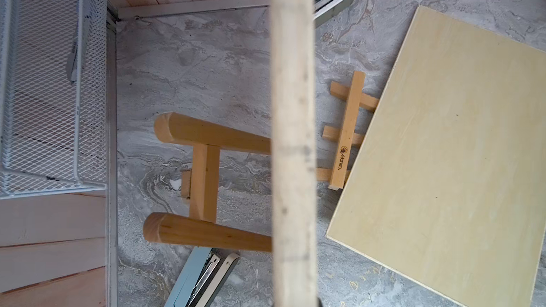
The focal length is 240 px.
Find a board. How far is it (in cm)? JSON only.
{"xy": [461, 149], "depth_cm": 35.8}
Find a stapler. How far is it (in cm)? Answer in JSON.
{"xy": [203, 277], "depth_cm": 36.0}
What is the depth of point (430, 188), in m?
0.348
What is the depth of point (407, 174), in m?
0.354
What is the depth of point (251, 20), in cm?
45.2
